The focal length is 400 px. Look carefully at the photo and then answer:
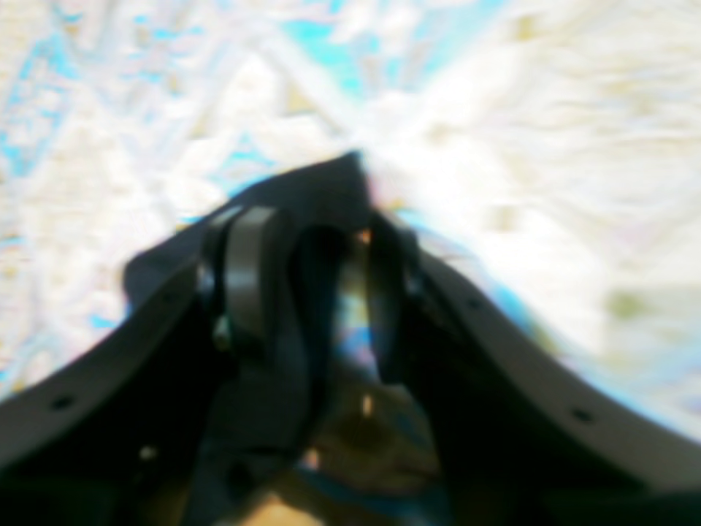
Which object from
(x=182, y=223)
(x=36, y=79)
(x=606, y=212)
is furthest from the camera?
(x=36, y=79)

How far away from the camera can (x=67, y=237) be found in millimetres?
211

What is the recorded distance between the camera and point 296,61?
0.505ft

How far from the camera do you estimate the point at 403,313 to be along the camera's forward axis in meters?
0.086

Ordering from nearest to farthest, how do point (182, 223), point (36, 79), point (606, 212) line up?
1. point (606, 212)
2. point (182, 223)
3. point (36, 79)

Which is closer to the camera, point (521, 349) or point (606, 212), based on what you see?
point (521, 349)

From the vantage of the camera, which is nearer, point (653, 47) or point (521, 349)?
point (521, 349)

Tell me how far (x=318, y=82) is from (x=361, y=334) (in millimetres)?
93

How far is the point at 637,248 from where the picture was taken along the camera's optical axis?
0.324 ft

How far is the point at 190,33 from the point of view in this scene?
0.610ft

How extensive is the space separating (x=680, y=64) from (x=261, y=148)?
12.6 centimetres

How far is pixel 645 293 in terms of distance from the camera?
3.82 inches

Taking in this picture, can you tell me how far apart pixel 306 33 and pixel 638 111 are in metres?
0.113

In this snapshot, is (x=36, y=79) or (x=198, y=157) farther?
(x=36, y=79)

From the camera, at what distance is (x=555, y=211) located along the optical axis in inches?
4.22

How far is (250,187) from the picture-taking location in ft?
0.498

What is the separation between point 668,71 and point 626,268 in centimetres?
4.8

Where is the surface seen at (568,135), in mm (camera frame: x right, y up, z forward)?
(56, 33, 108)

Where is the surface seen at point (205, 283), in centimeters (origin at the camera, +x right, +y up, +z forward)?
(-3.0, -0.4, 8.1)

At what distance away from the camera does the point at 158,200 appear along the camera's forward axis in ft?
0.589

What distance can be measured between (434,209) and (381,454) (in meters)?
0.074

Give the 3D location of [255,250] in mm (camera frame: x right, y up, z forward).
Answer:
(-20, 2, 81)

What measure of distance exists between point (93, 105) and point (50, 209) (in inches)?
2.62
